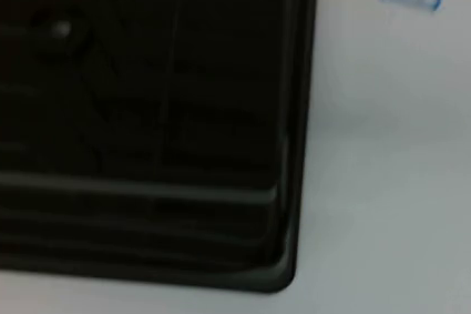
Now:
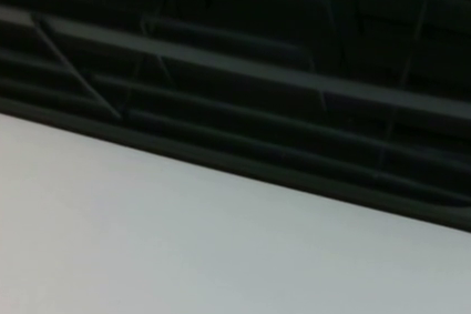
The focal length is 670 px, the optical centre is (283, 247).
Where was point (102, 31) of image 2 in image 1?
out of view
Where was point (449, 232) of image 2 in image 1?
[228, 297]
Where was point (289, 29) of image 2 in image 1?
[39, 115]
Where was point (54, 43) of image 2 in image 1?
out of view
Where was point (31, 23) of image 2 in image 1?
out of view
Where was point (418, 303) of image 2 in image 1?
out of view
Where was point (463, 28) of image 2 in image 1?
[212, 101]
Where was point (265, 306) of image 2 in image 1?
out of view
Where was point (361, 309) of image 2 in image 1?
out of view
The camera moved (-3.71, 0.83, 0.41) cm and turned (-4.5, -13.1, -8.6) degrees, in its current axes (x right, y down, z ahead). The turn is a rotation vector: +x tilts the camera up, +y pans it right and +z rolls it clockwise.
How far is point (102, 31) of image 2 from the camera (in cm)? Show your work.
Same point in image 1: out of view, so can't triangulate
Depth by eye ≈ 27.1 cm
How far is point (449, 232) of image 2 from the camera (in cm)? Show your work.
Same point in image 1: (228, 297)
Lens distortion: small
Corrected for the turn = (228, 297) rotated by (4.5, 13.1, 8.6) degrees = (379, 247)
Disparity in x = 379 - 449 = -70 px
Pixels from centre = 379 - 283 = 96 px
Depth = (focal length * move right - pixels from centre * move ahead) / disparity = (670 * (-3.71) - 96 * 0.41) / (-70) = (-2485.7 - 39.36) / (-70) = -2525.06 / (-70) = 36.1 cm
